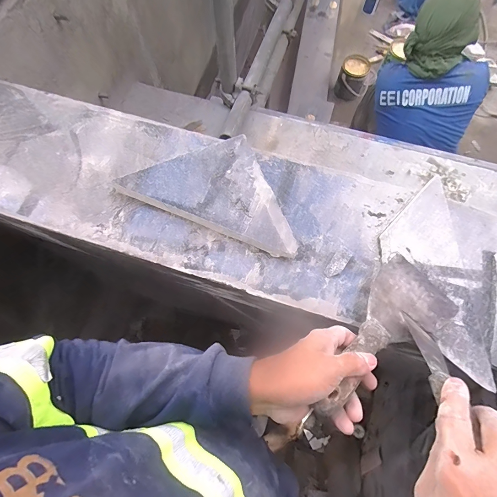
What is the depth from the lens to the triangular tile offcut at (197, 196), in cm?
39.4
